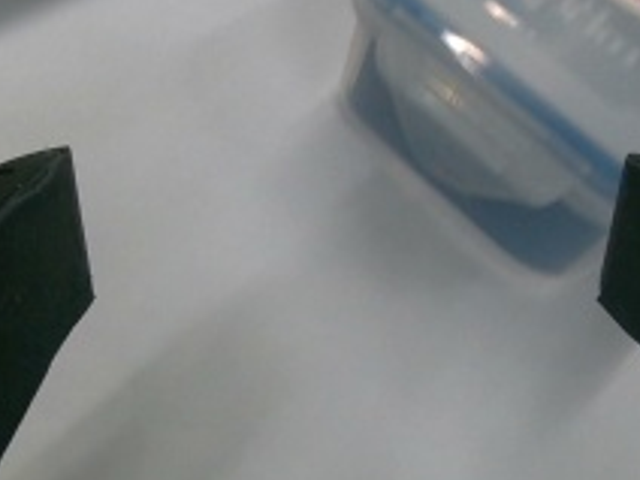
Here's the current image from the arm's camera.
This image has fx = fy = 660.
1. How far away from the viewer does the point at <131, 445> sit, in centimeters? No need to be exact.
about 13 cm
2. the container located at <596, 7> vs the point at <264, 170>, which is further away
the point at <264, 170>
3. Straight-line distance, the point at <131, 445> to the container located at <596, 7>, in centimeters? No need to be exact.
about 14 cm
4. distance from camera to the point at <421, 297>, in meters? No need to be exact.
about 0.16 m
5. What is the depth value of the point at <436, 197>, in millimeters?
about 175 mm
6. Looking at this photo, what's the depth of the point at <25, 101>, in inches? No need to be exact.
about 6 in
